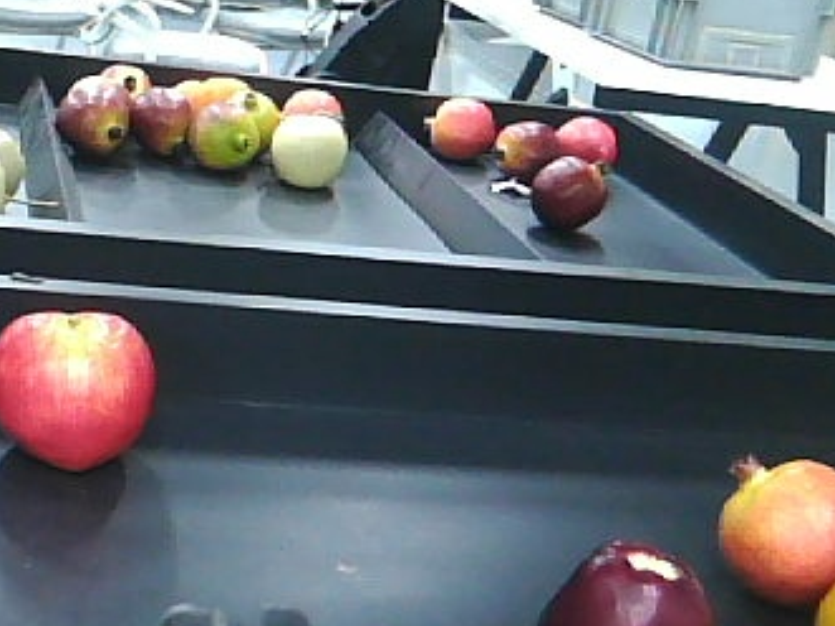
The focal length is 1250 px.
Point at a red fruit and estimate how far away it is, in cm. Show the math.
Pixel: (798, 523)
Edge pixels: (796, 605), (802, 461)
Apparent span = sqrt((802 - 796)^2 + (605 - 461)^2) = 144 px
Actual span ≈ 7.7 cm
Distance = focal length * actual span / apparent span = 1250 * 7.7 / 144 = 66.8 cm
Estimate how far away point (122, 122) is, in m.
1.365
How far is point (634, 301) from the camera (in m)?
0.986
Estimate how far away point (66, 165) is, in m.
1.234
